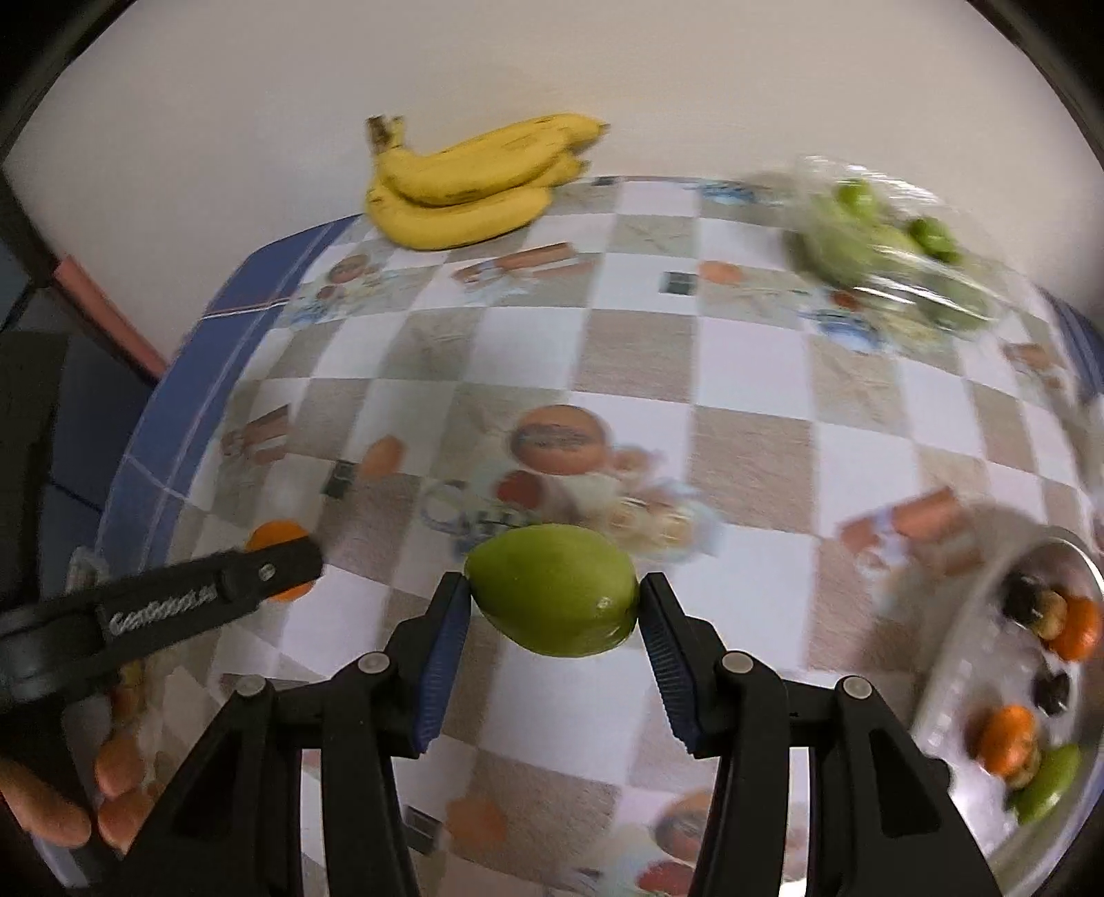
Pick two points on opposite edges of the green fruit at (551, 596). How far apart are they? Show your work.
True size ≈ 3.6 cm
Edge pixels: (551, 524), (551, 655)
Size in the image = 655 − 524 = 131 px
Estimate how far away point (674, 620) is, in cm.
8.5
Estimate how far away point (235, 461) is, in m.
0.27
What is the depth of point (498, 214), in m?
0.29
